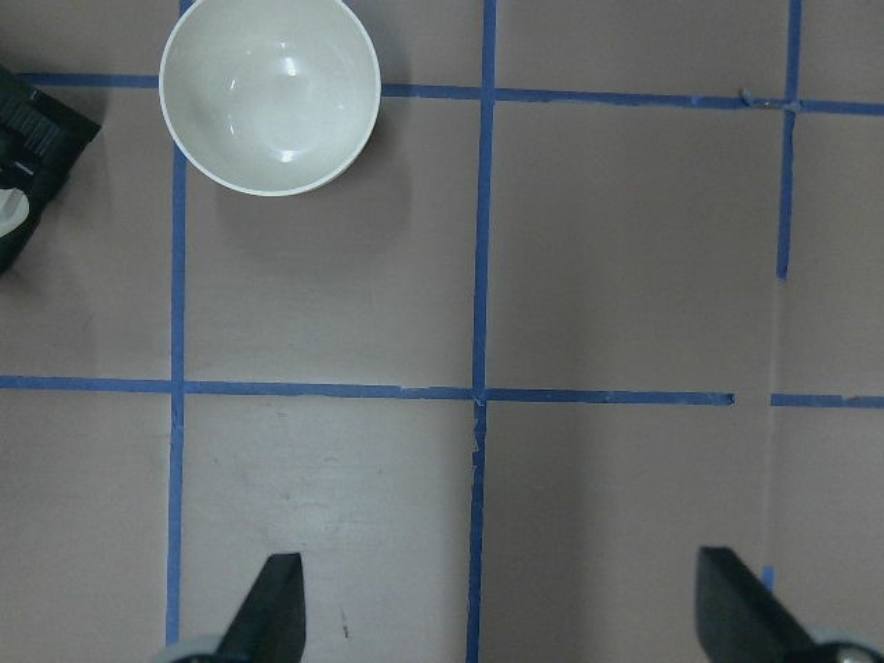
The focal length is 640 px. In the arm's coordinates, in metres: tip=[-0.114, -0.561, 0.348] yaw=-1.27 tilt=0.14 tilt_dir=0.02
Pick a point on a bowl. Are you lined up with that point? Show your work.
Bowl: pixel (271, 82)
Spot straight below the gripper: (448, 414)
Gap right in the picture ~ -0.132 m
Gap up in the picture ~ 0.263 m
Picture right, in the arm's axes = (cos(yaw), sin(yaw)) = (cos(-1.27), sin(-1.27)) = (0.296, -0.955)
Picture up, in the arm's axes = (-sin(yaw), cos(yaw)) = (0.955, 0.296)
Move = gap right * picture right + gap up * picture up = -0.132 * (0.296, -0.955) + 0.263 * (0.955, 0.296) = (0.212, 0.204) m
Target = tip + move = (-0.114, -0.561) + (0.212, 0.204) = (0.098, -0.357) m
Length of the move = sqrt(0.212**2 + 0.204**2) = 0.294 m
Lined up (within 0.02 m)? 0.294 >= 0.02, so no
